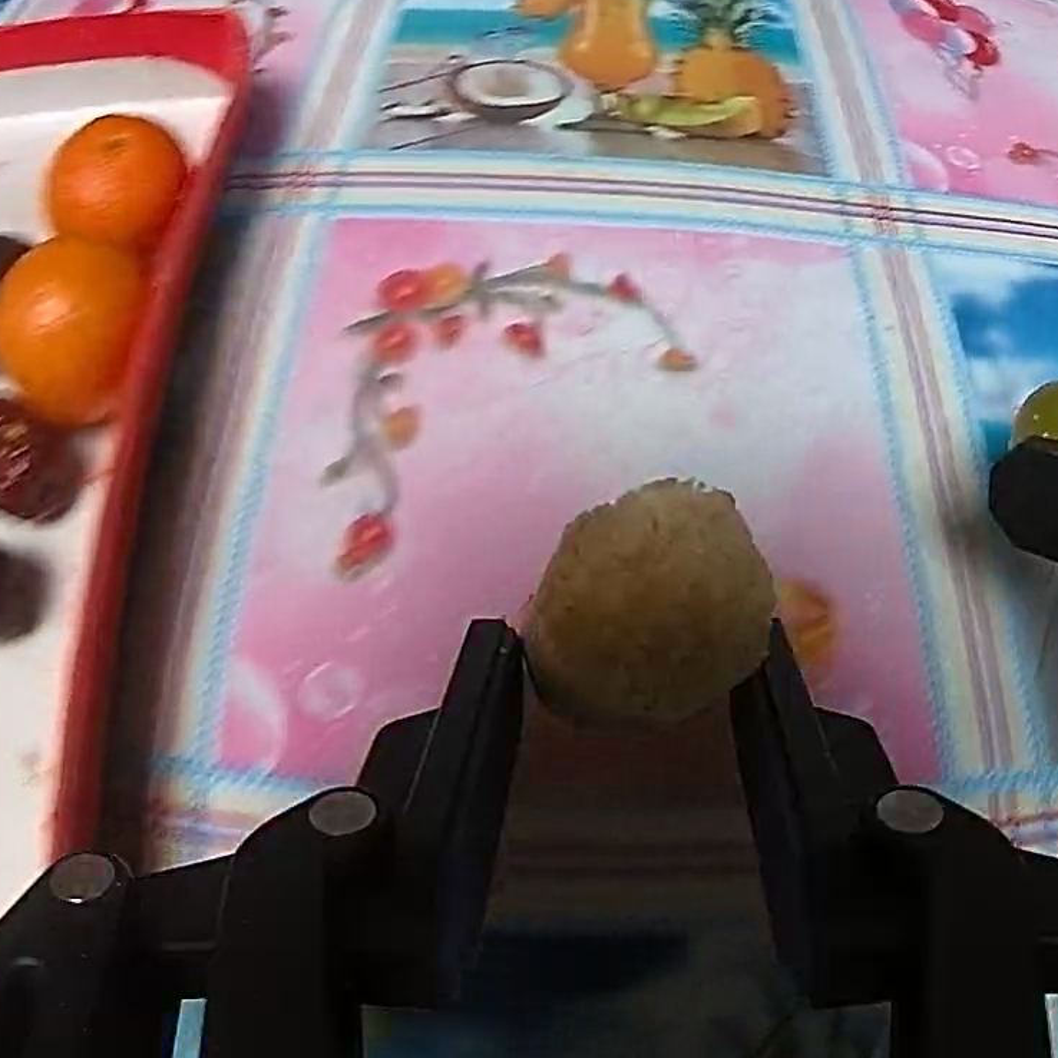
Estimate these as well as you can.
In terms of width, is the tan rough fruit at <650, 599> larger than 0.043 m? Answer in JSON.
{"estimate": false}
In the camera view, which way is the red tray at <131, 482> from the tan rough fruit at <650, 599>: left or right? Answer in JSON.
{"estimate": "left"}
